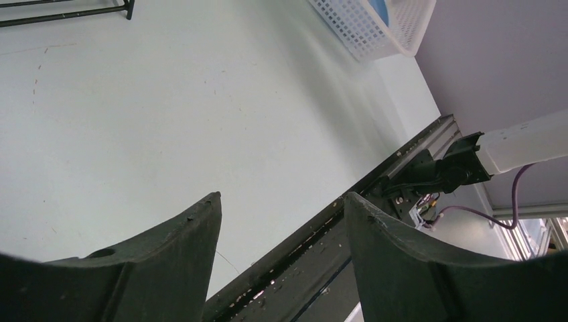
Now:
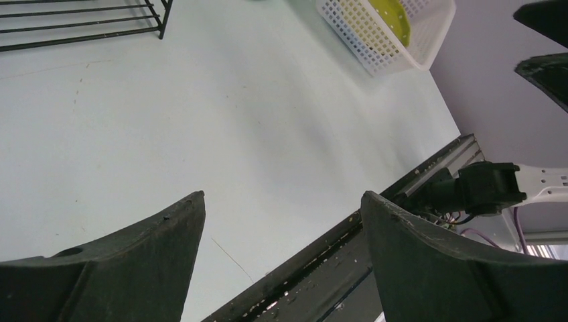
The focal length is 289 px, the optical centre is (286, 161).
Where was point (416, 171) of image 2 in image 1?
[398, 153]
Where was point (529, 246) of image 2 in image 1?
[501, 221]
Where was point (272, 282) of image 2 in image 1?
[258, 271]
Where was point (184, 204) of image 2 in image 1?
on the gripper
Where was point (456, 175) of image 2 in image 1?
[436, 156]
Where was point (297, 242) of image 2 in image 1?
[282, 230]
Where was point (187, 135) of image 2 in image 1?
[164, 125]
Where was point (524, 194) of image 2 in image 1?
moved
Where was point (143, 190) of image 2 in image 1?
[118, 185]
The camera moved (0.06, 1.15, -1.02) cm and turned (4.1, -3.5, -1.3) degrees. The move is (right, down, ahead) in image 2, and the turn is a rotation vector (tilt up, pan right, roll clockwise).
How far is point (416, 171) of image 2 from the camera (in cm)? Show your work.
In image 1: (398, 153)
Lens distortion: small
Without the rotation = (398, 153) rotated by (-4.1, 3.5, 1.3) degrees = (419, 177)
Shift in y = 177 - 171 = 6 px, too small to triangulate
Depth ≈ 59.5 cm
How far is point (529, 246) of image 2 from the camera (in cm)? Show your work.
In image 1: (501, 221)
Lens distortion: small
Without the rotation = (501, 221) rotated by (-4.1, 3.5, 1.3) degrees = (532, 252)
Shift in y = 252 - 246 = 6 px, too small to triangulate
Depth ≈ 75.2 cm
